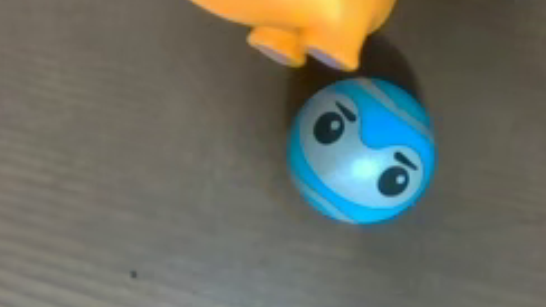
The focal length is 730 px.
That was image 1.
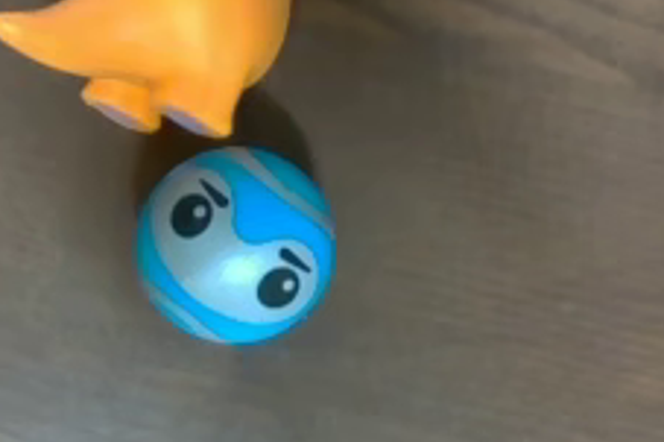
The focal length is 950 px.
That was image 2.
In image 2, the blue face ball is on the left.
